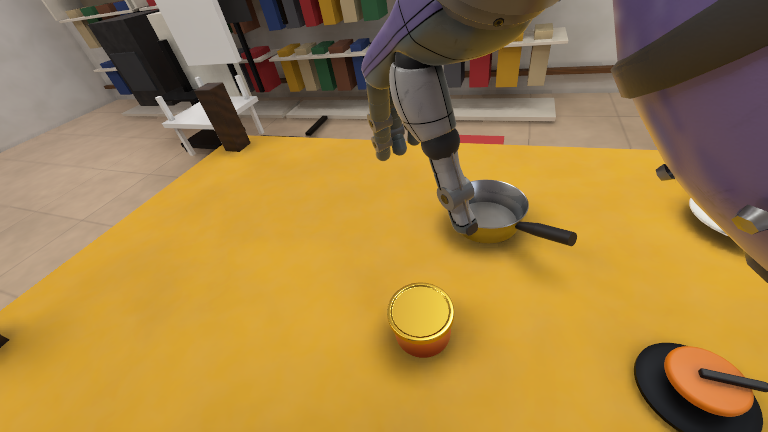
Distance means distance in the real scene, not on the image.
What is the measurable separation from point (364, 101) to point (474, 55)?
3.211m

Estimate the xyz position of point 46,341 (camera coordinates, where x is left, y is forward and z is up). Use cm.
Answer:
(59.8, 56.8, -22.3)

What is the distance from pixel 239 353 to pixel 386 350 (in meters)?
0.230

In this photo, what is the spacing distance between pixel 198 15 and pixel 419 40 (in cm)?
254.5

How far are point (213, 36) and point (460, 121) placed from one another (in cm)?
188.7

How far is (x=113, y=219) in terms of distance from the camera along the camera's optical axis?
230.2 centimetres

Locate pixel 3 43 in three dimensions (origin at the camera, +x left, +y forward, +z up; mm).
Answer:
(4359, 3672, 1976)

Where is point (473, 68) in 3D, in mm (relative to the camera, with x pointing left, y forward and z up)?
(-673, 2411, 1110)

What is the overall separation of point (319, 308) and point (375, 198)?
0.978 ft

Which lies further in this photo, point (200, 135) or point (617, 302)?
point (200, 135)

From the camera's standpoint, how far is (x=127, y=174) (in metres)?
2.823

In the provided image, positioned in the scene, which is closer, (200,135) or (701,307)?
(701,307)

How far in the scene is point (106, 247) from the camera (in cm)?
75.2

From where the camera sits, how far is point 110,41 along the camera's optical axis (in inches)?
106.61

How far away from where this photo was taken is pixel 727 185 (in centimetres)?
6.5

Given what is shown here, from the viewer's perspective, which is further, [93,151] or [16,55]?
[16,55]

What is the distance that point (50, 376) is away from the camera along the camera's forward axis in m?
0.514

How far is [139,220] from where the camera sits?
81.8cm

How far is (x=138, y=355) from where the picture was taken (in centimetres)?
52.0

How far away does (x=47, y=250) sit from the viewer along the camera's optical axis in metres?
2.131

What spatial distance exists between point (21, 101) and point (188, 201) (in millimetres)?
5061

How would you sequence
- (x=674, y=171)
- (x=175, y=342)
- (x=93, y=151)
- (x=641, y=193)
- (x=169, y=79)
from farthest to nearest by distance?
(x=93, y=151)
(x=169, y=79)
(x=641, y=193)
(x=175, y=342)
(x=674, y=171)

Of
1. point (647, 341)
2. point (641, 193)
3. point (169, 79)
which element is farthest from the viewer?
point (169, 79)
